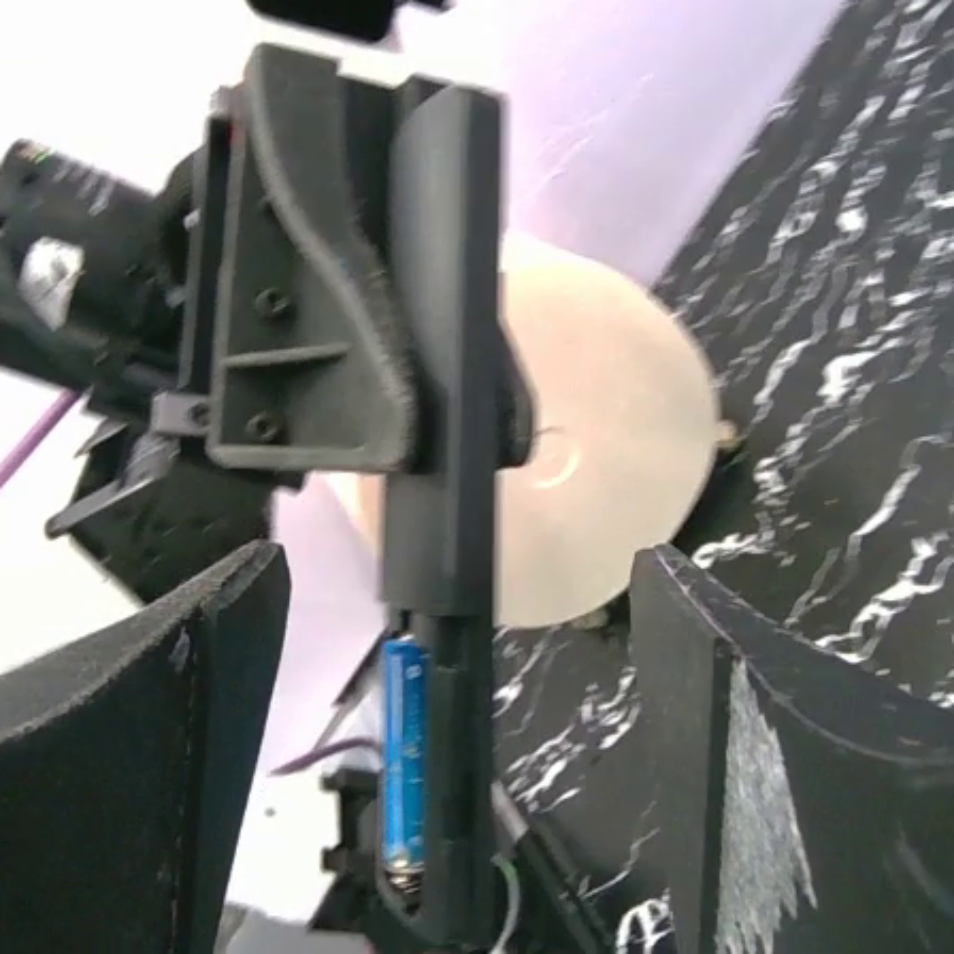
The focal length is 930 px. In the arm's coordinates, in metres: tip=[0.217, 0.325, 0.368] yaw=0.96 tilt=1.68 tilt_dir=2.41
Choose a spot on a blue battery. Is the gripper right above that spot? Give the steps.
Blue battery: pixel (403, 654)
Spot straight below the gripper: (472, 573)
Gap right in the picture: about -0.027 m
Gap up in the picture: about 0.002 m
Picture right, in the arm's axes = (cos(yaw), sin(yaw)) = (cos(0.96), sin(0.96)) = (0.574, 0.819)
Picture up, in the arm's axes = (-sin(yaw), cos(yaw)) = (-0.819, 0.574)
Move = gap right * picture right + gap up * picture up = -0.027 * (0.574, 0.819) + 0.002 * (-0.819, 0.574) = (-0.017, -0.021) m
New position = tip + move = (0.217, 0.325) + (-0.017, -0.021) = (0.200, 0.304) m
Length of the move = sqrt((-0.017)^2 + (-0.021)^2) = 0.027 m
Lined up (within 0.02 m)? 0.027 >= 0.02, so no
